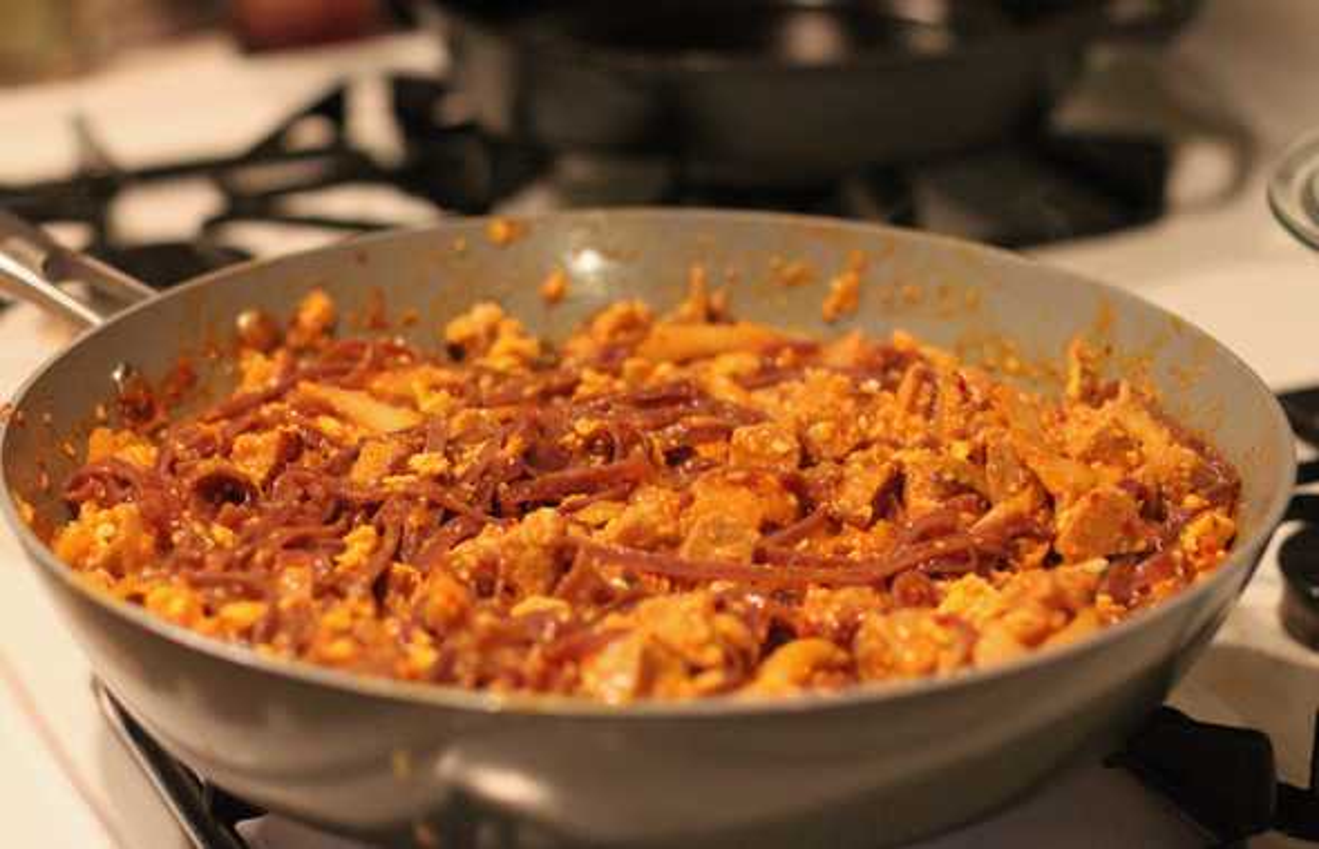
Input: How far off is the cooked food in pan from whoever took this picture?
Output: 60.9 centimetres.
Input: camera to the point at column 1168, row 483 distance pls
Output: 62.2 centimetres.
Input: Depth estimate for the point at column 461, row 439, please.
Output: 64.6 centimetres.
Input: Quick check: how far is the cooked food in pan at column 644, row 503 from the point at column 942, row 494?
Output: 7.2 centimetres.
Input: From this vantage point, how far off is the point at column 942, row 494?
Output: 62.7 centimetres.
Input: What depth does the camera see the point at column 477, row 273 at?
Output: 72.1 centimetres.
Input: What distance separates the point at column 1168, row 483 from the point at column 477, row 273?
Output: 20.2 centimetres.
